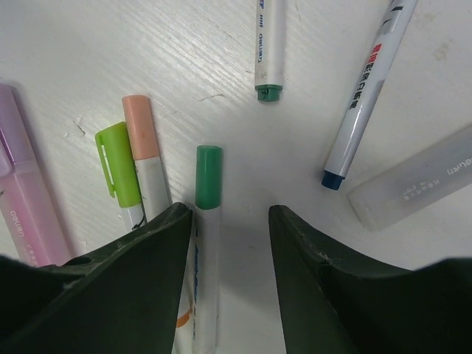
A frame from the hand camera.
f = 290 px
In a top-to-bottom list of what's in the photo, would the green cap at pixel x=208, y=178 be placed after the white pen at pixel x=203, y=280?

no

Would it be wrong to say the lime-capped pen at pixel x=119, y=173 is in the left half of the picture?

no

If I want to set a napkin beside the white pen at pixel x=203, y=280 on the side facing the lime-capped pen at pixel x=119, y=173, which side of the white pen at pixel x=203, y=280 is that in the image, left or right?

left

